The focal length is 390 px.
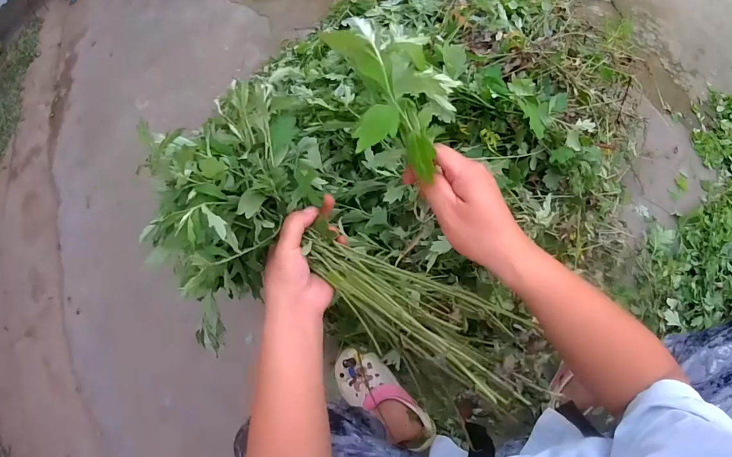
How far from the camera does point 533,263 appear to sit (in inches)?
11.29

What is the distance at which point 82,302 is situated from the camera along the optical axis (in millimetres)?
924

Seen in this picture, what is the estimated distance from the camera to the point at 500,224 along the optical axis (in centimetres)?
29.1

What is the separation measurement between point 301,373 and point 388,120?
0.216m

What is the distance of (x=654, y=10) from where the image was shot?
41.05 inches

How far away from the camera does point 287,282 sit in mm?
343

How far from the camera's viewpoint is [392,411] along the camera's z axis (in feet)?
2.168

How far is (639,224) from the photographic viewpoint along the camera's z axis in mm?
801

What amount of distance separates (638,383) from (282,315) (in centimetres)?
31.9

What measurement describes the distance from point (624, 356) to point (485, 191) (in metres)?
0.184

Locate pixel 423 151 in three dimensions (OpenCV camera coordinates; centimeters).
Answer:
(4.3, -5.8, 29.1)

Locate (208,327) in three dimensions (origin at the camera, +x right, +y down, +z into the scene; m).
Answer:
(-0.182, 0.112, 0.416)

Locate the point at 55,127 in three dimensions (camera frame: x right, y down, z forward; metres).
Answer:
(-1.387, -0.430, 1.287)

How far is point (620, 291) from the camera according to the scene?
717 mm

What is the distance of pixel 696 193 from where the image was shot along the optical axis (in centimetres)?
78.9
